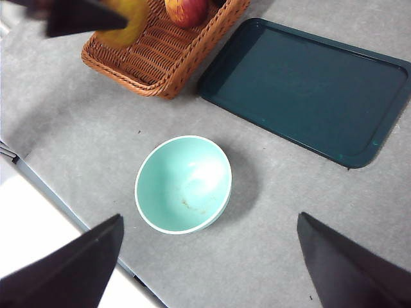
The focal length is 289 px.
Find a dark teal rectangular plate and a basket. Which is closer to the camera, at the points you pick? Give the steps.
Dark teal rectangular plate: at (309, 89), depth ≈ 39.5 cm
Basket: at (161, 51), depth ≈ 49.6 cm
Compare the depths: 39.5 < 49.6
Answer: dark teal rectangular plate
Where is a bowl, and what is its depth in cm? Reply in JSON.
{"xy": [182, 184], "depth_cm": 39.4}
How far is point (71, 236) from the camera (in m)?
0.410
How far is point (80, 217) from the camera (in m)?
0.419
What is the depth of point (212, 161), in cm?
38.2
